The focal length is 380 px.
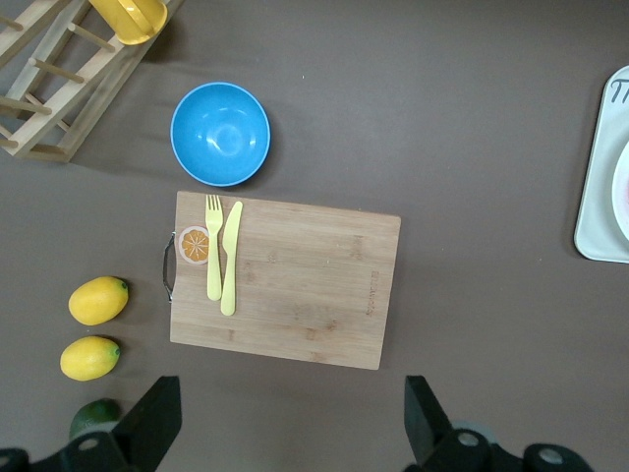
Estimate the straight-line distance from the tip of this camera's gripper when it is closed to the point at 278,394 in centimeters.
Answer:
48.5

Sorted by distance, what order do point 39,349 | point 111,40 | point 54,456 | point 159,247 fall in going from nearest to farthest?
point 54,456 < point 111,40 < point 159,247 < point 39,349

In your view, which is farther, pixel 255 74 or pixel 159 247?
pixel 159 247

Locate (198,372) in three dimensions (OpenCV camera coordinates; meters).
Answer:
(-0.193, 0.213, 0.613)

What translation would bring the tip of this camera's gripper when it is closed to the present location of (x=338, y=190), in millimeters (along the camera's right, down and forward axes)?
(41, -135, 395)

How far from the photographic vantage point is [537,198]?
0.543m

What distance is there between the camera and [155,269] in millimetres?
594

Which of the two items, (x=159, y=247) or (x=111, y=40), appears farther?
(x=159, y=247)

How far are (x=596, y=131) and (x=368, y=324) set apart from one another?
0.420m

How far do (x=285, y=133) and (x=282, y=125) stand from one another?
12 mm

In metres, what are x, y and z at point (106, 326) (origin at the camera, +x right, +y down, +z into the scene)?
(-0.342, 0.140, 0.612)

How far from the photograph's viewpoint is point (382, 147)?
547 mm

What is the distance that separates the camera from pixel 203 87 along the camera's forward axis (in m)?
0.500

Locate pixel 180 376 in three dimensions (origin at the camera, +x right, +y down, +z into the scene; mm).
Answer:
(-223, 221, 616)

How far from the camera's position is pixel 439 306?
1.881 feet

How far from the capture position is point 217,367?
23.99 inches

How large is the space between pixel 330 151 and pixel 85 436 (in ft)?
1.606

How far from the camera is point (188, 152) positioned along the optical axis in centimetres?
52.9

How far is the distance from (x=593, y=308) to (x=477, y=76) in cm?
37.9

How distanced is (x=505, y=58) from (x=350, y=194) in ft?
0.924

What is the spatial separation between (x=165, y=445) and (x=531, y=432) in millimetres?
639

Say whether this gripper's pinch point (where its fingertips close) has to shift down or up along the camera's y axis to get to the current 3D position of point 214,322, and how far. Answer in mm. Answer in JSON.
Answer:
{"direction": "down", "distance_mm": 64}

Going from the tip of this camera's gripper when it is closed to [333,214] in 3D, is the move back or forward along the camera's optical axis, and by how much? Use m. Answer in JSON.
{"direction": "forward", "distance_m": 0.386}

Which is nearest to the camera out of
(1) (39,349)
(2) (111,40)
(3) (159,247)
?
(2) (111,40)

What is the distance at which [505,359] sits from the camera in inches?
22.74

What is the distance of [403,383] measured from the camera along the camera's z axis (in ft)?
1.945

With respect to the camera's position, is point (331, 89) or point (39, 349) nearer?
point (331, 89)
